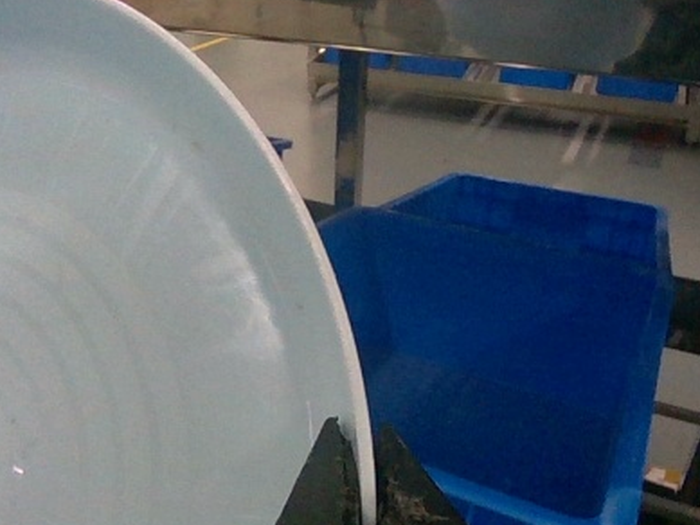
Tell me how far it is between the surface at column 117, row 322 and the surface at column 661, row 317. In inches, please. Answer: 23.5 in
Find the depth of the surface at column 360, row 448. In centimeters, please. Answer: 8.7 cm
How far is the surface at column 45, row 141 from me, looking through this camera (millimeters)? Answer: 127 mm
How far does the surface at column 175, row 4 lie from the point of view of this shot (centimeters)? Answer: 43.7 cm
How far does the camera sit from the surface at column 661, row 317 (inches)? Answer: 25.0 in
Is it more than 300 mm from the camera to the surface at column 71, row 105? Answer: no
